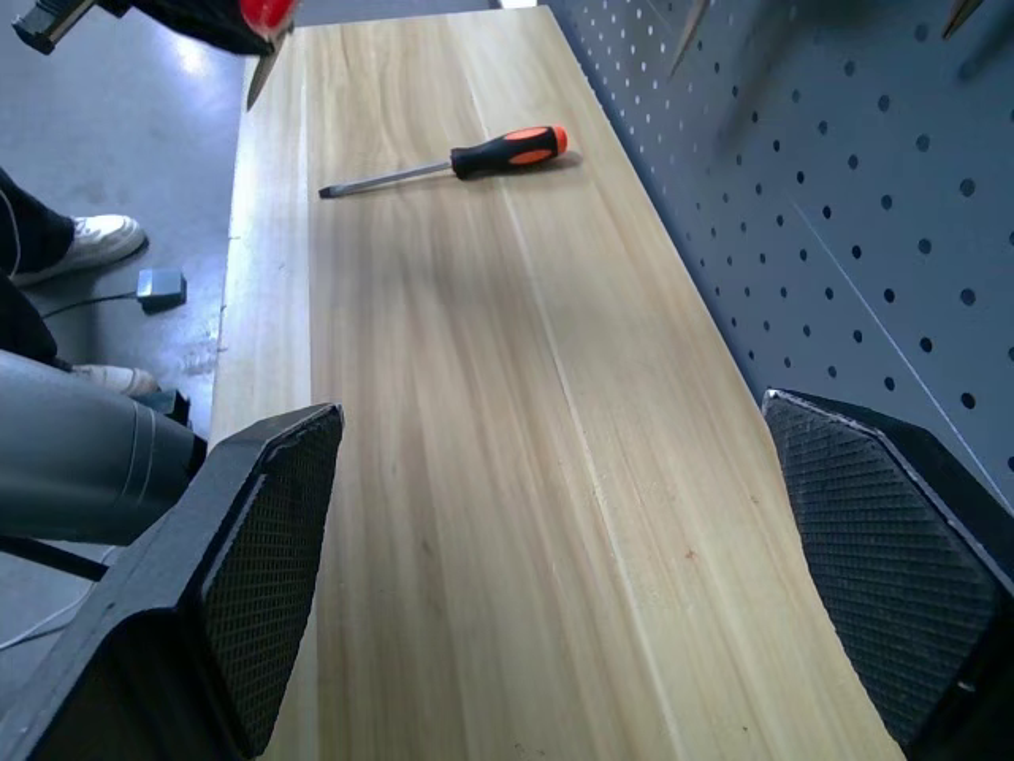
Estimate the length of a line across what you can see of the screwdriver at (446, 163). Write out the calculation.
Physical size ≈ 17.8 cm
Opposite edges: (321, 189), (566, 139)
Apparent size = √((566 − 321)² + (189 − 139)²) = 250 px
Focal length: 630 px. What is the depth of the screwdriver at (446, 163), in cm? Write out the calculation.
Distance = focal length × physical size ÷ apparent size = 630 × 17.8 ÷ 250 = 44.9 cm
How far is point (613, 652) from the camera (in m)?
0.258
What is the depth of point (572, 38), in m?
0.568
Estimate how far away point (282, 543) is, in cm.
7.6
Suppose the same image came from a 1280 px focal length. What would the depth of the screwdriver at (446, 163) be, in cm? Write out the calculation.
Distance = focal length × physical size ÷ apparent size = 1280 × 17.8 ÷ 250 = 91.1 cm
